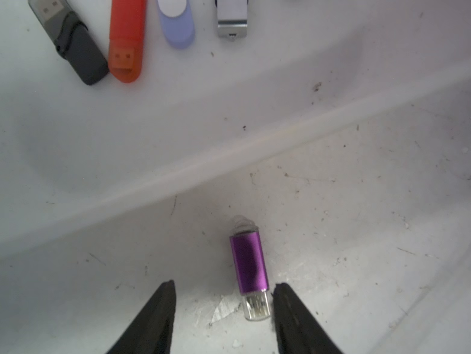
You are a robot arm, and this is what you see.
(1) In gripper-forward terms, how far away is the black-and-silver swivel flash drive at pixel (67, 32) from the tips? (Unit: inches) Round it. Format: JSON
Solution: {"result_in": 3}
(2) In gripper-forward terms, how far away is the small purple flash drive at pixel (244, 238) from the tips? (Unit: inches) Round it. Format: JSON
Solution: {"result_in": 1}
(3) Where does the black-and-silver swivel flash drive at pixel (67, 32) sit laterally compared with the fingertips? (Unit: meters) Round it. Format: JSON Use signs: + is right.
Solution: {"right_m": -0.09}
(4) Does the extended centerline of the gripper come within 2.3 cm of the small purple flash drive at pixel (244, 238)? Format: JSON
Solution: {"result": true}
